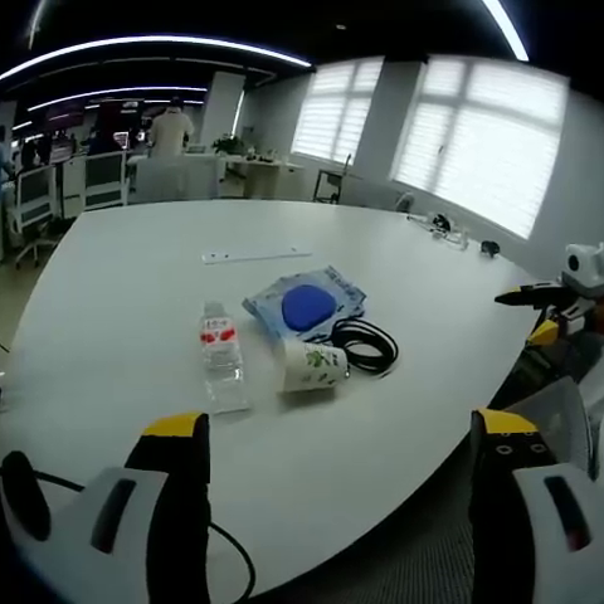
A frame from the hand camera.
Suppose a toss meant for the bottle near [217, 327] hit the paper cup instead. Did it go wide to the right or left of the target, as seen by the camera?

right

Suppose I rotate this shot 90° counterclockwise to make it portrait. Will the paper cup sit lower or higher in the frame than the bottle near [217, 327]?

higher

